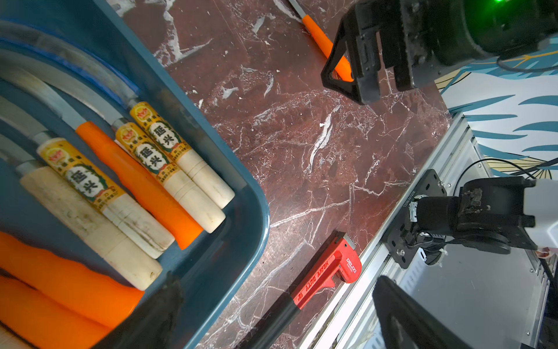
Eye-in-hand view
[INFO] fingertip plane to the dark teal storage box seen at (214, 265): 7.9 centimeters.
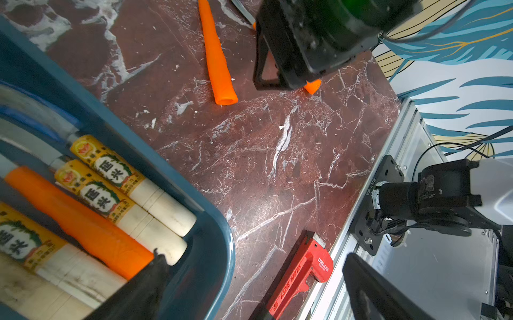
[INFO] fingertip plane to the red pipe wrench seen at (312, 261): 10.3 centimeters.
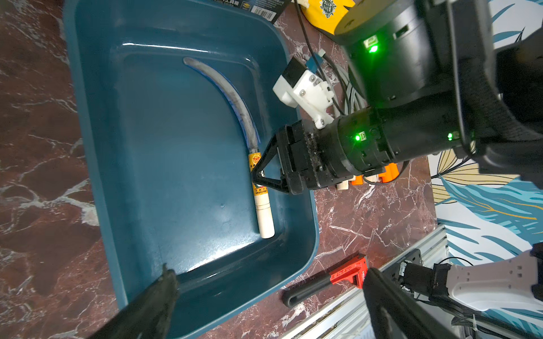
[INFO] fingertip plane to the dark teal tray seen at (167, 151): 17.8 centimeters.
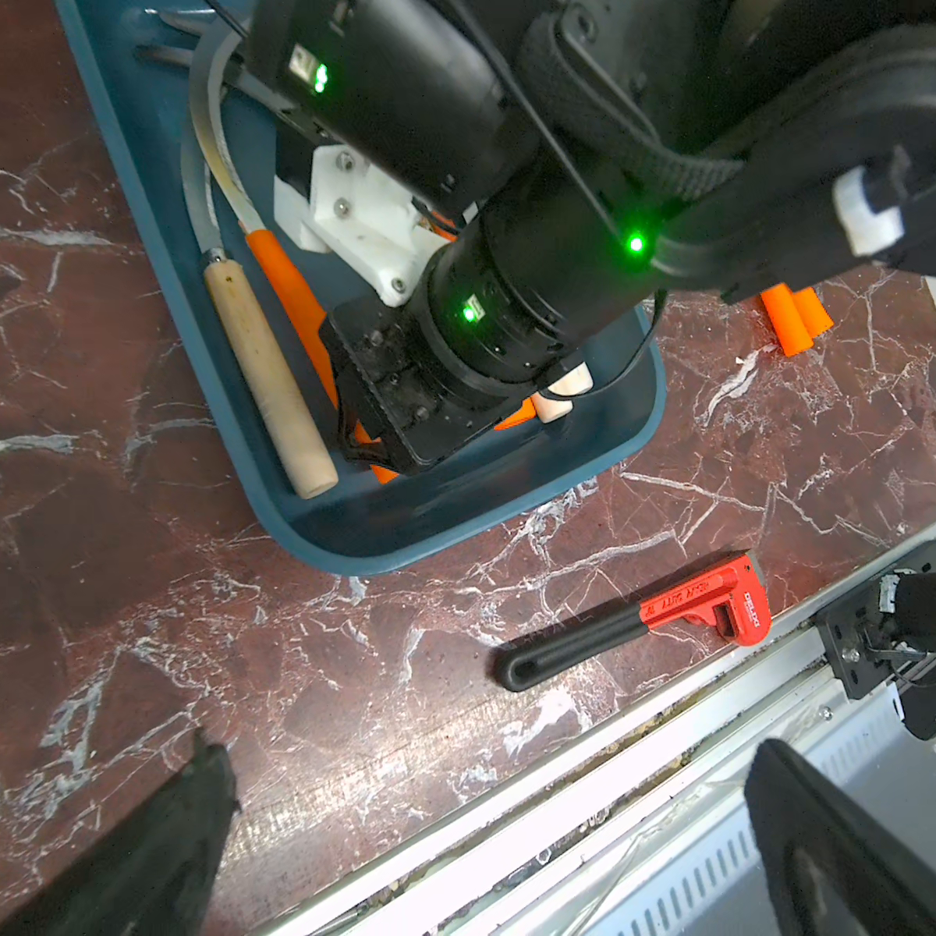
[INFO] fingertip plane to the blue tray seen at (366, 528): 18.6 centimeters.
